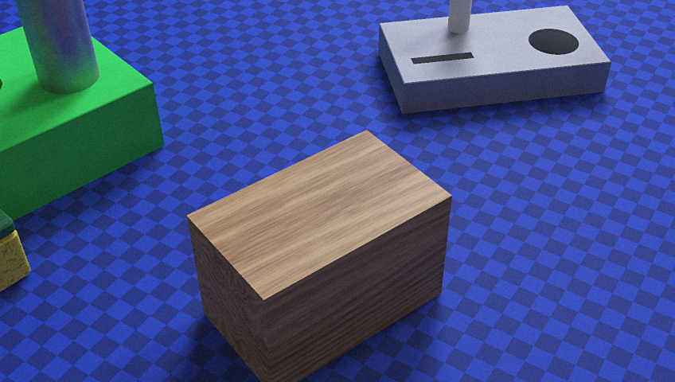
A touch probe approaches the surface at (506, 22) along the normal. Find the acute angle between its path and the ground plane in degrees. 90
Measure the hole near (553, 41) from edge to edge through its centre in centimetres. 2.8
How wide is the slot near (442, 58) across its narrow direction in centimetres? 0.6
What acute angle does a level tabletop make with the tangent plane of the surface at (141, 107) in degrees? 90
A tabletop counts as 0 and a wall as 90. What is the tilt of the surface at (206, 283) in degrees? 90
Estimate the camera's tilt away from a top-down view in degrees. 49
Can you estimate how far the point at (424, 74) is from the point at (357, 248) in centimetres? 17.6
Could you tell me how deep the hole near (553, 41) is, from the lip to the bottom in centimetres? 1.5
